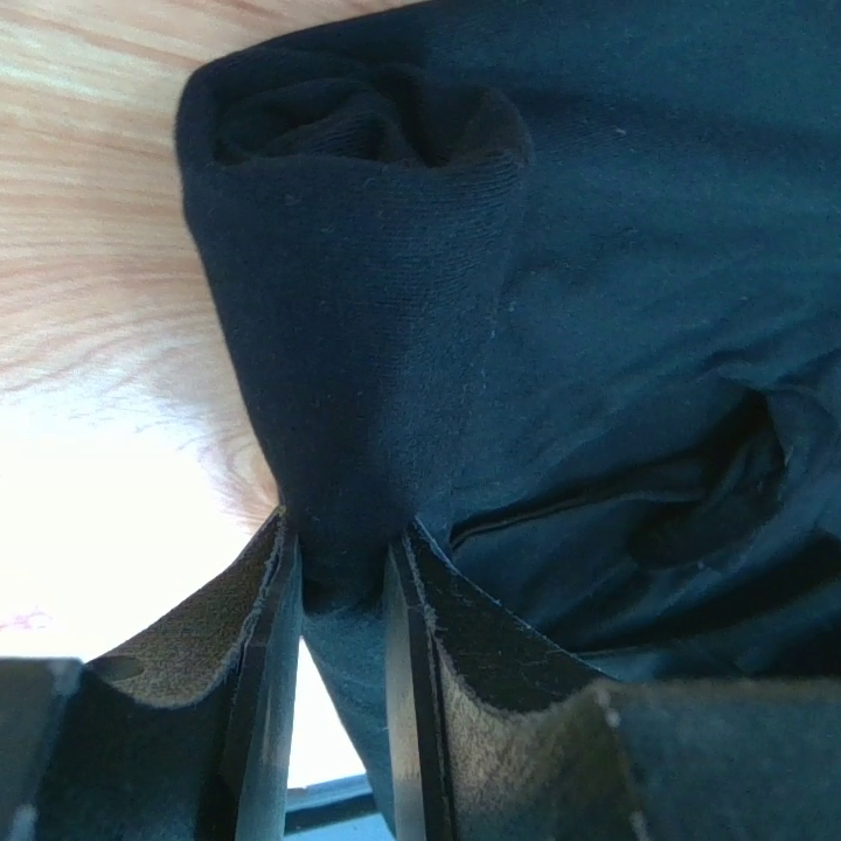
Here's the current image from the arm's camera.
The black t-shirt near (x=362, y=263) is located 2.2 inches from the end effector's fingertips.
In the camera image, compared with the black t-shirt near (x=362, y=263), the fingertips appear lower.
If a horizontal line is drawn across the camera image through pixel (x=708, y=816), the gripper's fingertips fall above it.
